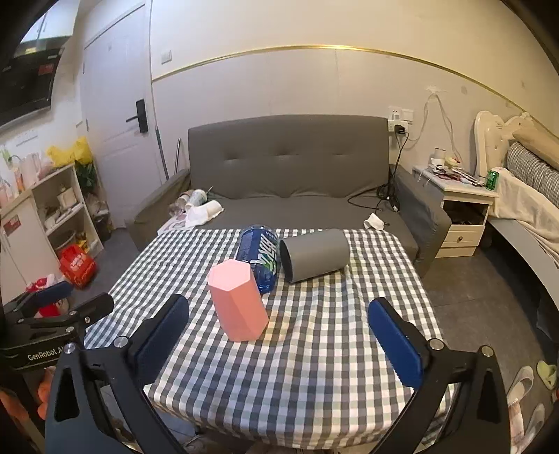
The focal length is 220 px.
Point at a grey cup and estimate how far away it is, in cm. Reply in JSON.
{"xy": [314, 255], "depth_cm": 32.2}
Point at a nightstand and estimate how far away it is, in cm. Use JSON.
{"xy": [461, 210], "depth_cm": 108.3}
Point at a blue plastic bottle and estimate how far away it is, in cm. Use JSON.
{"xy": [259, 257], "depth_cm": 30.5}
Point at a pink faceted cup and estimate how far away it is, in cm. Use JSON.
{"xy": [239, 302], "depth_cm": 22.6}
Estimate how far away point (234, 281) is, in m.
0.23
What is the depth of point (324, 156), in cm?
108.6
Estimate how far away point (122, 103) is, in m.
1.09
